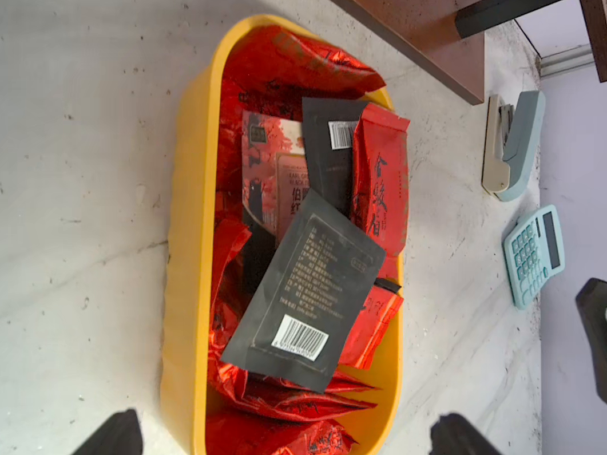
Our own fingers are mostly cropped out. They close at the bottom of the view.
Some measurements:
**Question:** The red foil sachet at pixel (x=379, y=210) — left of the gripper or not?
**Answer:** no

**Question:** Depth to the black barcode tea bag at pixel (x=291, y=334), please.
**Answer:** 7.9 inches

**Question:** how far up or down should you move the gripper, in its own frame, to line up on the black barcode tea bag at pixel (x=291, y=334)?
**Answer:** down: 2.1 inches

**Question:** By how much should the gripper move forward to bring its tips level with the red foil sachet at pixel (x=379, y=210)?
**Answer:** 6.2 inches

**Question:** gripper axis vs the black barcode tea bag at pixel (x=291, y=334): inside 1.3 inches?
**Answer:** no

